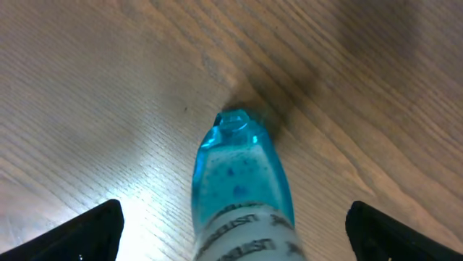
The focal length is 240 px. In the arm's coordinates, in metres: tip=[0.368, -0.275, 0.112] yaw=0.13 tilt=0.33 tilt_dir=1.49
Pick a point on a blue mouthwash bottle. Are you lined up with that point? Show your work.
Blue mouthwash bottle: at (242, 180)
Spot straight below the gripper: (226, 176)
Error right in the picture ≈ 0.010 m
Error up in the picture ≈ -0.001 m
Picture right, in the arm's axes = (cos(yaw), sin(yaw)) = (cos(0.13), sin(0.13)) = (0.992, 0.130)
Picture up, in the arm's axes = (-sin(yaw), cos(yaw)) = (-0.130, 0.992)
Move = error right * picture right + error up * picture up = 0.010 * (0.992, 0.130) + (-0.001) * (-0.130, 0.992) = (0.010, 0.000) m
Goal = tip + move = (0.368, -0.275) + (0.010, 0.000) = (0.378, -0.275) m
Distance to move = sqrt(0.010^2 + 0.000^2) = 0.010 m
Lined up (within 0.02 m)? 0.010 < 0.02, so yes
